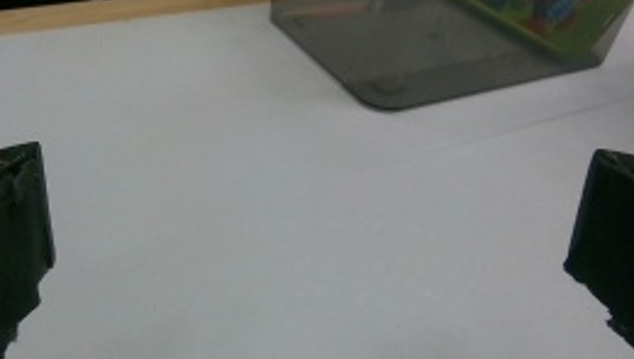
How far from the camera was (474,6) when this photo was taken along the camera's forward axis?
309 millimetres

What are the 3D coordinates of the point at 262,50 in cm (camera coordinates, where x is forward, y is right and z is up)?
(38.2, -4.1, 9.5)

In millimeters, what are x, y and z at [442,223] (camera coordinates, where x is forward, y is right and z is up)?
(264, 60, -21)

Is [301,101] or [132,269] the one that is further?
[301,101]

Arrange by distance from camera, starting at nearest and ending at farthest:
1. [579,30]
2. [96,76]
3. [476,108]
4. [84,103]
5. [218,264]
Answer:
1. [218,264]
2. [84,103]
3. [96,76]
4. [476,108]
5. [579,30]

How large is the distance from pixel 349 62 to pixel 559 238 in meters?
0.16

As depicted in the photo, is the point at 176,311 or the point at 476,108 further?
the point at 476,108

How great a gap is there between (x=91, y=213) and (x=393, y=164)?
0.521 feet

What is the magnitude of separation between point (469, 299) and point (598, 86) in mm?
246

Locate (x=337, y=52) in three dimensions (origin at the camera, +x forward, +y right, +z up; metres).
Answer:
(0.347, 0.013, 0.084)

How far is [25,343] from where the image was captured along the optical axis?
0.18 metres

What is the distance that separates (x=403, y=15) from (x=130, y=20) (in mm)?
222

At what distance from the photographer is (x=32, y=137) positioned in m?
0.27

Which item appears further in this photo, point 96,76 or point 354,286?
point 96,76

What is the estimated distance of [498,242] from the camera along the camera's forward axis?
259 millimetres

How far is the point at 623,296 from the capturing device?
86mm

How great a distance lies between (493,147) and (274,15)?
19.8 centimetres

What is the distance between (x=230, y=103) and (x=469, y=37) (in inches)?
5.90

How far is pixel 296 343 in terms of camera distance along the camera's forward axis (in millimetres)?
203

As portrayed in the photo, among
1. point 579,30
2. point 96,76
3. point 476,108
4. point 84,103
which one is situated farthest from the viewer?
point 579,30

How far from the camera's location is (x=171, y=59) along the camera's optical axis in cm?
35.6

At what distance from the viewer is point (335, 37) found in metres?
0.34

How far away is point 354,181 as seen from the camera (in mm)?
279
